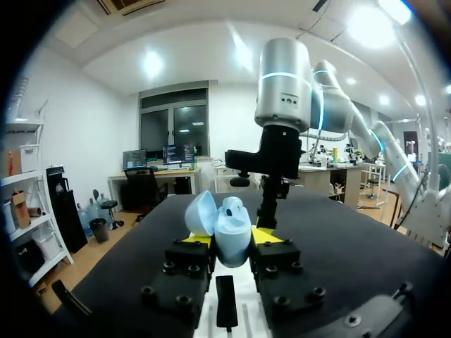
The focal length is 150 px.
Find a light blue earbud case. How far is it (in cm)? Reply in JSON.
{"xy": [232, 236], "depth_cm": 8.6}
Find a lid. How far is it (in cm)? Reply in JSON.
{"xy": [201, 211], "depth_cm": 9.1}
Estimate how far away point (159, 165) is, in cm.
246.6
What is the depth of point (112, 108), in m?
1.90
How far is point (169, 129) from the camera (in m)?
2.81
